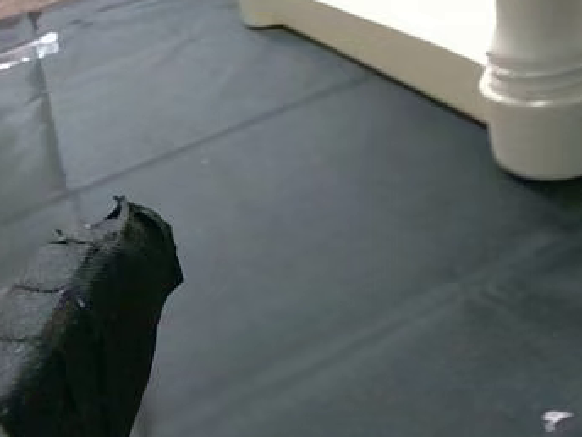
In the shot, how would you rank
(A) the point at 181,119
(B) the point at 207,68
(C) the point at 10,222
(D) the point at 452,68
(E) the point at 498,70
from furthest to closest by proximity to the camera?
(B) the point at 207,68, (A) the point at 181,119, (C) the point at 10,222, (D) the point at 452,68, (E) the point at 498,70

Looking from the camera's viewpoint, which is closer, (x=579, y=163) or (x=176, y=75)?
(x=579, y=163)

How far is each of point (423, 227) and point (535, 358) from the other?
0.250 feet

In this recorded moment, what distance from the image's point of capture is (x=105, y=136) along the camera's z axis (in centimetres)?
42.0

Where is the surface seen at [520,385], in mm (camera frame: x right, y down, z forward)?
(62, 45, 190)

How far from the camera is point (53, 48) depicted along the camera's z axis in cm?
61.9

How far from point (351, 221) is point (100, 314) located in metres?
0.201

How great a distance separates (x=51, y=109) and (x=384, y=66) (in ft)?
0.796

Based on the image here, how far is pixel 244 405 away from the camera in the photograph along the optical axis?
0.213 metres

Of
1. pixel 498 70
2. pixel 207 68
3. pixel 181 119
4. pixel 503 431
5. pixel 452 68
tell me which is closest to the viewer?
pixel 503 431

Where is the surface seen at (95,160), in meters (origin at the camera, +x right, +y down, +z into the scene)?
(-0.106, -0.033, 0.395)

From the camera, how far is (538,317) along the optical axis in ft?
0.681

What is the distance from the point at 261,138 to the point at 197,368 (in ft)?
0.522

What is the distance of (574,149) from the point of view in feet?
0.814

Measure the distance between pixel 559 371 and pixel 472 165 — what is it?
0.381 feet

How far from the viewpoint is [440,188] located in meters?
0.280

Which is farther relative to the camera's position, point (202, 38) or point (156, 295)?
point (202, 38)

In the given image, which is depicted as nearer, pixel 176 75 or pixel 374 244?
pixel 374 244

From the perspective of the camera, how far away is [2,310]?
3.00 inches

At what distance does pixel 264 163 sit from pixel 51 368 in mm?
270

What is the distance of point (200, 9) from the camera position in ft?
2.020

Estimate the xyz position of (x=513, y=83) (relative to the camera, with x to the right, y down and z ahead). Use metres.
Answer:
(0.082, -0.049, 0.247)

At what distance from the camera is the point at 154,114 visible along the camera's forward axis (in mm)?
429
